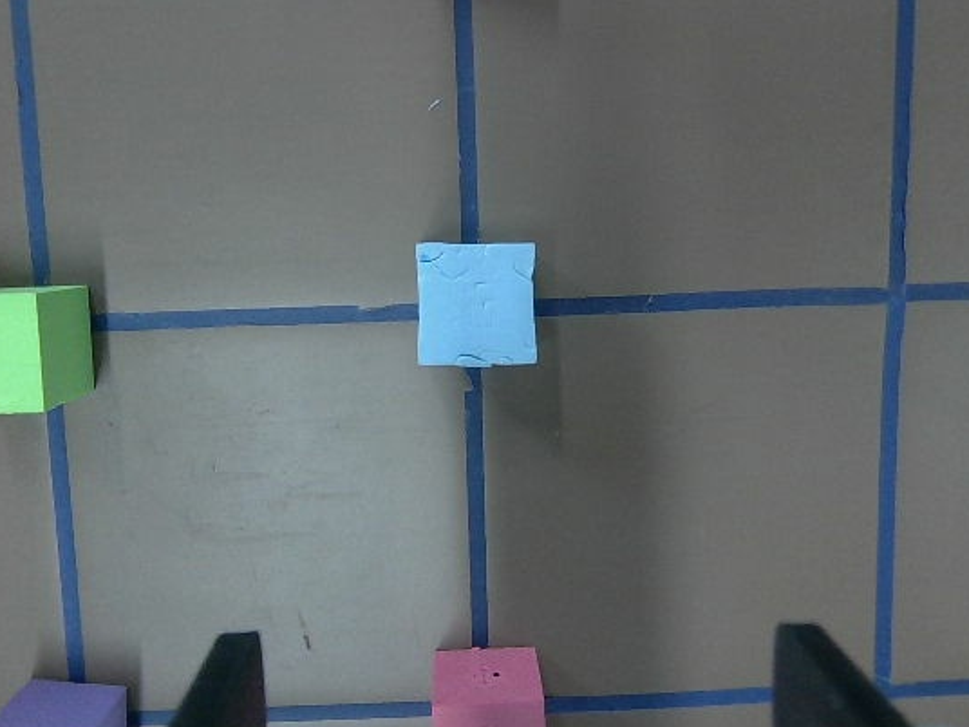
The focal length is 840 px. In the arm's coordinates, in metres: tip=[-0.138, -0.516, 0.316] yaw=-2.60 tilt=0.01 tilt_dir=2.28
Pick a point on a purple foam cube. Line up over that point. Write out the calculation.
Purple foam cube: at (51, 722)
Spot straight below the gripper: (469, 383)
Gap right in the image ≈ -0.228 m
Gap up in the image ≈ -0.177 m
Image right, in the arm's axes = (cos(yaw), sin(yaw)) = (cos(-2.60), sin(-2.60)) = (-0.857, -0.516)
Image up, in the arm's axes = (-sin(yaw), cos(yaw)) = (0.516, -0.857)
Move = gap right × image right + gap up × image up = -0.228 × (-0.857, -0.516) + (-0.177) × (0.516, -0.857) = (0.104, 0.269) m
Goal = tip + move = (-0.138, -0.516) + (0.104, 0.269) = (-0.034, -0.247) m
Length of the move = √(0.104² + 0.269²) = 0.288 m
Lined up already (within 0.02 m)? 0.288 ≥ 0.02, so no
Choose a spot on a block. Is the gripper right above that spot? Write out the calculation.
Block: at (2, 349)
Spot straight below the gripper: (469, 383)
Gap right in the image ≈ -0.229 m
Gap up in the image ≈ 0.029 m
Image right, in the arm's axes = (cos(yaw), sin(yaw)) = (cos(-2.60), sin(-2.60)) = (-0.857, -0.516)
Image up, in the arm's axes = (-sin(yaw), cos(yaw)) = (0.516, -0.857)
Move = gap right × image right + gap up × image up = -0.229 × (-0.857, -0.516) + 0.029 × (0.516, -0.857) = (0.211, 0.093) m
Goal = tip + move = (-0.138, -0.516) + (0.211, 0.093) = (0.073, -0.423) m
Length of the move = √(0.211² + 0.093²) = 0.231 m
Lined up (within 0.02 m)? 0.231 ≥ 0.02, so no
